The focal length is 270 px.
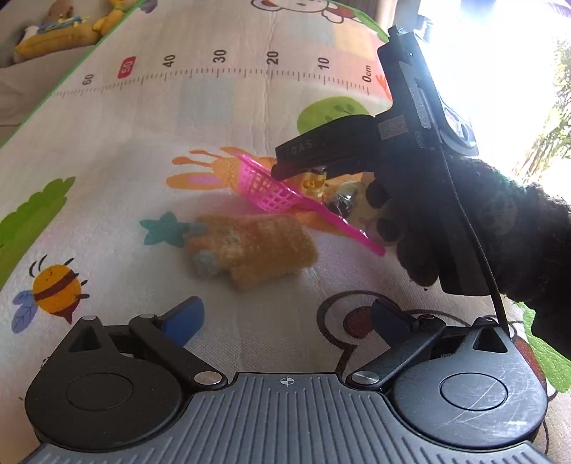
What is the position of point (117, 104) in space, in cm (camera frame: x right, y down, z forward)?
(-32.0, -25.0, 38.9)

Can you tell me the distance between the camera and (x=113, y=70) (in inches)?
15.31

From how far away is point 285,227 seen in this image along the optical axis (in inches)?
8.11

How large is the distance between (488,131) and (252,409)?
9.299 ft

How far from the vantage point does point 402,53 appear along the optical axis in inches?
4.97

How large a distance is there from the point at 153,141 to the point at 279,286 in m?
0.325

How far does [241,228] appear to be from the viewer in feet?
0.656

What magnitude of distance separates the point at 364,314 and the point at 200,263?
0.121 metres

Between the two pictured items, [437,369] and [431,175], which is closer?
[437,369]

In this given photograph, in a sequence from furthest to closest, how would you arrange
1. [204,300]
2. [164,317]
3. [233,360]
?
[204,300]
[233,360]
[164,317]

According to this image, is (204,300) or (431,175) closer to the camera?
(431,175)

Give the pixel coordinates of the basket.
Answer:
[267, 189]

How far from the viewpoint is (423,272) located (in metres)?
0.157

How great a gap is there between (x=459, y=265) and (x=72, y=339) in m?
0.187

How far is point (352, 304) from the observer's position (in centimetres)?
19.0

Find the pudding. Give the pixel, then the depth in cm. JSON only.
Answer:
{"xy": [313, 182], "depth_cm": 27.7}

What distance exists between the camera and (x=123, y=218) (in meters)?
0.197

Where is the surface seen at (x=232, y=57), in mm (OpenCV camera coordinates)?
(-100, -336, 413)

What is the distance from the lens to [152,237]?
0.186 m

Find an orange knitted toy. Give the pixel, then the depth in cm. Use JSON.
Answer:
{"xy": [249, 250], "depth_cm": 18.5}
